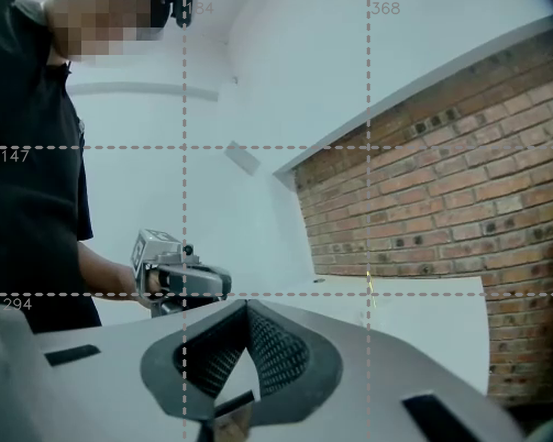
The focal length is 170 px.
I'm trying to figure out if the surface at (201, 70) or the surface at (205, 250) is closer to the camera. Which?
The surface at (205, 250).
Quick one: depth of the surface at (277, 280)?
38.3 inches.
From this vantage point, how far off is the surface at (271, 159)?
38.5 inches.
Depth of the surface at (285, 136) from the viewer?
34.1 inches.
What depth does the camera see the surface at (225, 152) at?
39.2 inches.
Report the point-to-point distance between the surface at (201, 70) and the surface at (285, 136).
38.4 inches.
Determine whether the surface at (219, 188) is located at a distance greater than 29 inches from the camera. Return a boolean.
True
